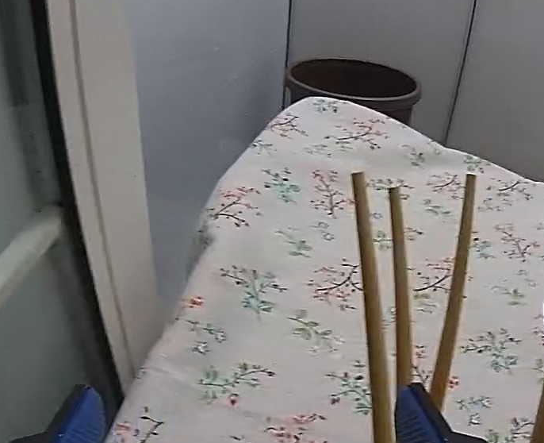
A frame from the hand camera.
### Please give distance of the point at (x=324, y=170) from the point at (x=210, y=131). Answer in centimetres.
32.6 centimetres

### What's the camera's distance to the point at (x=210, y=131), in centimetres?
77.8 centimetres

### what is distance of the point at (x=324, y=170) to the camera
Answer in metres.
0.504 metres

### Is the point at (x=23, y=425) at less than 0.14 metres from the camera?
No

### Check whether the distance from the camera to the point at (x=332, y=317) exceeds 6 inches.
Yes

